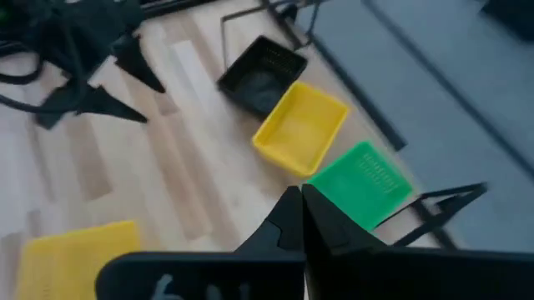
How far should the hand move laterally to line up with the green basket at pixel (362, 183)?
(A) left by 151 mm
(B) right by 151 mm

(B)

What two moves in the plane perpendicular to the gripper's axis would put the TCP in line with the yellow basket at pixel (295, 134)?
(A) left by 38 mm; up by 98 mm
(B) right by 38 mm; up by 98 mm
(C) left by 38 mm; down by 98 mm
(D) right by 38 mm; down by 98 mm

(D)

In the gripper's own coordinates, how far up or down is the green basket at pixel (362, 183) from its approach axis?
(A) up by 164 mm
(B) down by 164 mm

(B)

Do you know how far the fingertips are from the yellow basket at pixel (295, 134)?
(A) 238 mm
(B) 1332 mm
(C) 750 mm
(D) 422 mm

(D)

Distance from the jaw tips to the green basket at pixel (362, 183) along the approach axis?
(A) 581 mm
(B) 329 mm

(B)

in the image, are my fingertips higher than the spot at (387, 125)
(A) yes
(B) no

(B)

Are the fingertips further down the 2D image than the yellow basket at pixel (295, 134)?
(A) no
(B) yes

(B)

